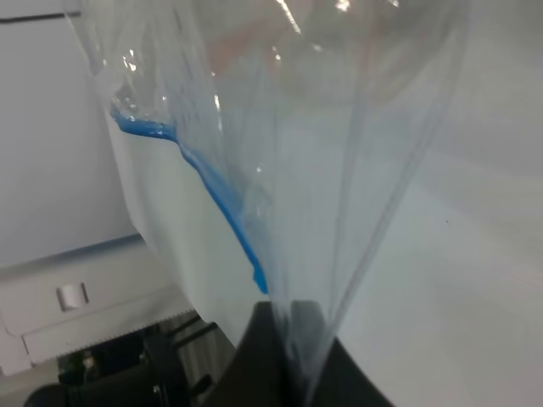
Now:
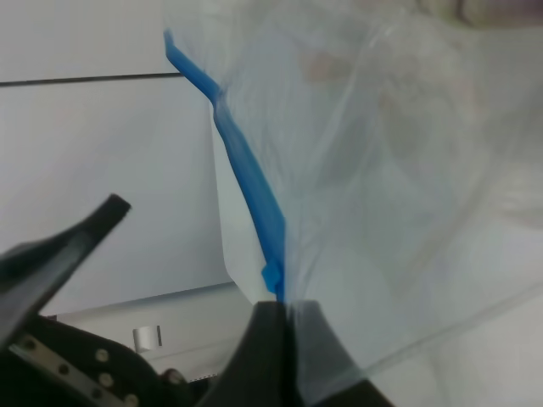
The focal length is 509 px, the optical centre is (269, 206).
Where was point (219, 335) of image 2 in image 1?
[147, 286]
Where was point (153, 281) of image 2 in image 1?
[54, 238]
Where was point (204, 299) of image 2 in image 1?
[127, 253]
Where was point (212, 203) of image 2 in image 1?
[107, 155]
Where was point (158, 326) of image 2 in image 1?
[82, 283]
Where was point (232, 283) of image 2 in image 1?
[140, 234]
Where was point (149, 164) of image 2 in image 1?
[31, 116]
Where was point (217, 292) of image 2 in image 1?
[140, 244]
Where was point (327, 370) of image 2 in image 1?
on the gripper
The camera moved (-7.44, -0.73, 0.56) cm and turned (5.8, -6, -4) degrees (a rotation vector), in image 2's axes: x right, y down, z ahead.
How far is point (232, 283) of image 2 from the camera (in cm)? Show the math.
In image 1: (140, 234)
Lens distortion: small
Without the rotation = (140, 234) rotated by (-5.8, 6, 4) degrees = (191, 278)
Shift in x = 191 - 232 = -41 px
Pixels from centre = 191 - 269 = -78 px
Depth = (focal length * move right - pixels from centre * move ahead) / shift = (509 * (-7.44) - (-78) * 0.56) / (-41) = (-3786.96 - (-43.68)) / (-41) = -3743.28 / (-41) = 91.3 cm
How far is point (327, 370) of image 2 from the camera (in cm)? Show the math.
In image 1: it moves with the camera, so can't triangulate
Estimated depth ~ 8.7 cm
